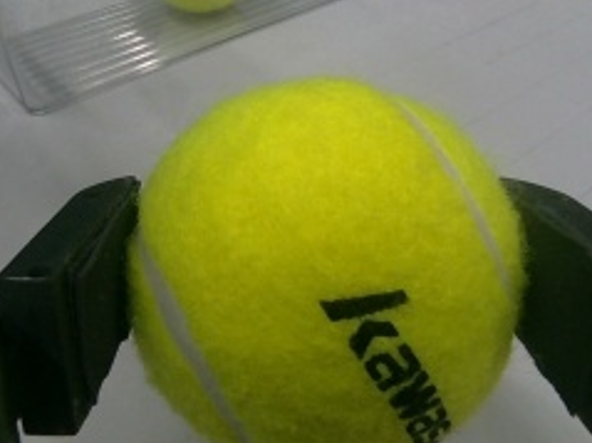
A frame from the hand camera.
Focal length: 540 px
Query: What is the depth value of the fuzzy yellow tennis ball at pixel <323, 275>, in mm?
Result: 57
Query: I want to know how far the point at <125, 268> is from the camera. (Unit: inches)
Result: 3.1
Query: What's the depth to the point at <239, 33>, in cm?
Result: 31.5
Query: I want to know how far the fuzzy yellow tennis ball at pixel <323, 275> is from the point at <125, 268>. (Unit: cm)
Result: 3.7
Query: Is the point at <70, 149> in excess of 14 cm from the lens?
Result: Yes
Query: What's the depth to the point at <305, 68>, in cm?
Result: 29.4
